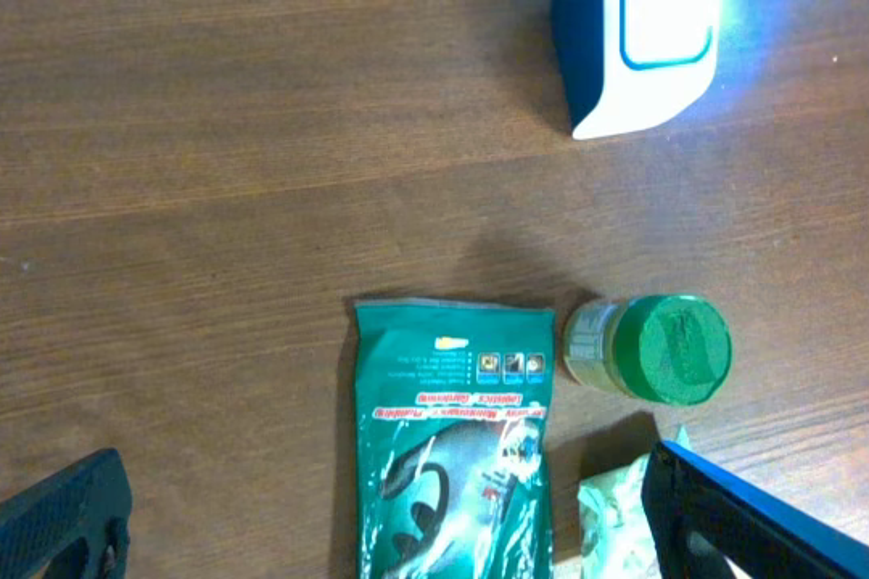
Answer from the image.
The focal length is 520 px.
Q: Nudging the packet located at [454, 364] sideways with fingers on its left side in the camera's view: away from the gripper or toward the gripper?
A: away from the gripper
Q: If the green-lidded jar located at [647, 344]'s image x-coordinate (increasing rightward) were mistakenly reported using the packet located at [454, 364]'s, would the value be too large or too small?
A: too small
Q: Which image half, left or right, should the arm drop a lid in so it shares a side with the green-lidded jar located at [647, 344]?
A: right
